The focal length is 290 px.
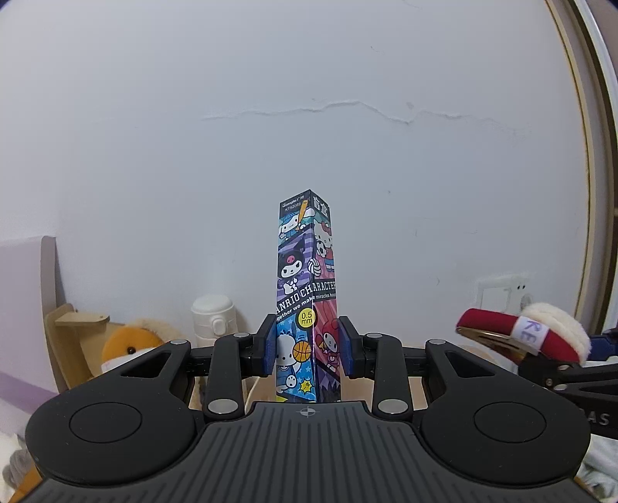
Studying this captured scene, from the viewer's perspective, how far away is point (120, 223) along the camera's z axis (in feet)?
1.32

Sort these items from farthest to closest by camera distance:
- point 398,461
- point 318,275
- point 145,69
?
point 145,69 > point 318,275 > point 398,461

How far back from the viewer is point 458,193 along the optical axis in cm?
42.7

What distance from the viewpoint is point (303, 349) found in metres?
0.12

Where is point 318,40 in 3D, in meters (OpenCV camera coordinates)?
(0.017, -0.338, 0.367)

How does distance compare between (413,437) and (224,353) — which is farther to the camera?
(224,353)

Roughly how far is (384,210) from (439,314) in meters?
0.21

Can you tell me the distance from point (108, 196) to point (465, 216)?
1.970ft

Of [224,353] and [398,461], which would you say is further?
[224,353]

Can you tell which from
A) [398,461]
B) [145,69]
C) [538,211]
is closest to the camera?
[398,461]

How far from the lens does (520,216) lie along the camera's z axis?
44.2 centimetres

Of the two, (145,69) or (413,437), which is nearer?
(413,437)

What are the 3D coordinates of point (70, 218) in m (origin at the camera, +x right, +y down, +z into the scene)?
(-0.432, -0.063, 0.390)

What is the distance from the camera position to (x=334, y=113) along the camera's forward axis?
15.51 inches

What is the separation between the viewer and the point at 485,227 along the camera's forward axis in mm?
441

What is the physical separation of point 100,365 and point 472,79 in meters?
0.86

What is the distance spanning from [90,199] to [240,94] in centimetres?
31.1

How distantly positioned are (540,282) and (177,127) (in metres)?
0.75

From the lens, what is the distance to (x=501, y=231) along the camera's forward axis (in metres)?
0.44

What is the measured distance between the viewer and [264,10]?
1.146ft

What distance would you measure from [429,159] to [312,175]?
190 millimetres

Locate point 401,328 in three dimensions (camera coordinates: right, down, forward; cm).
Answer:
(15.8, 12.7, 46.3)

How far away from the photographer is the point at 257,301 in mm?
438
